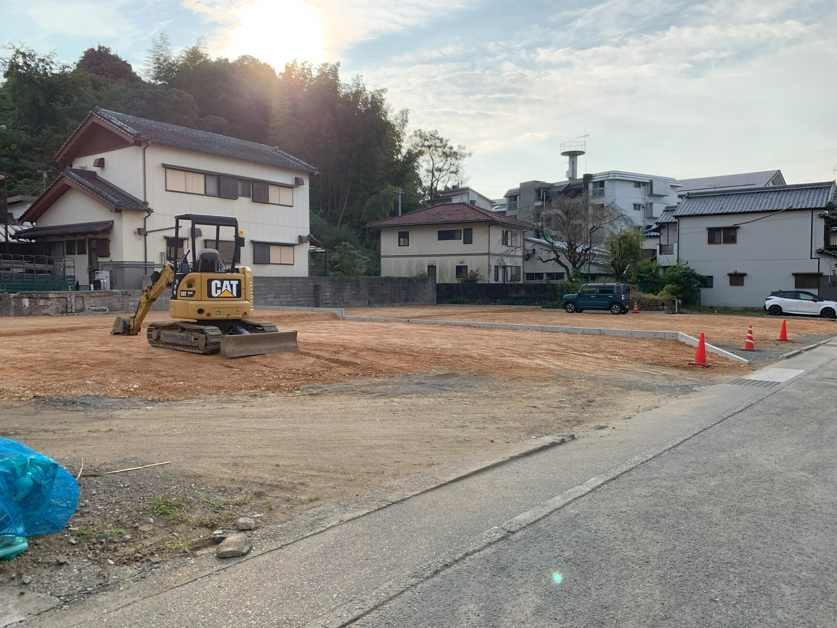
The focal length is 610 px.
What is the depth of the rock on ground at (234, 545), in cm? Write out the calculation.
Edge pixels: (217, 550), (251, 545)
Real span ≈ 21.9 cm
Apparent span = √((251 - 217)² + (550 - 545)²) = 34 px
Distance = focal length × real span / apparent span = 610 × 21.9 / 34 = 392.9 cm
